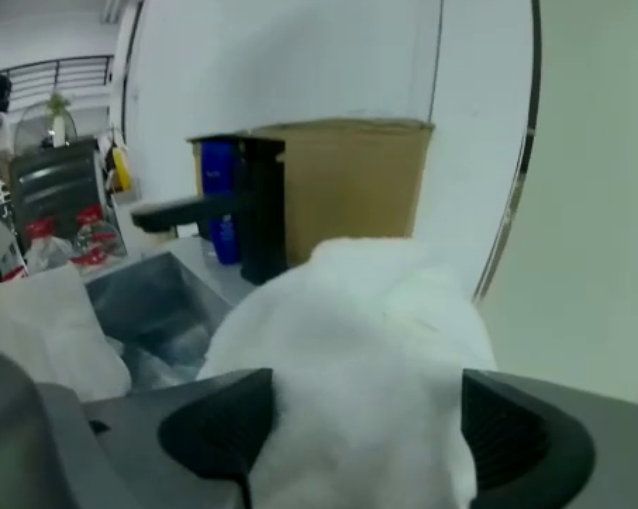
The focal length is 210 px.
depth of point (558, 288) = 9 inches
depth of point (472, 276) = 7 inches
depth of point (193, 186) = 24 inches
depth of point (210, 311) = 12 inches
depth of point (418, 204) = 8 inches
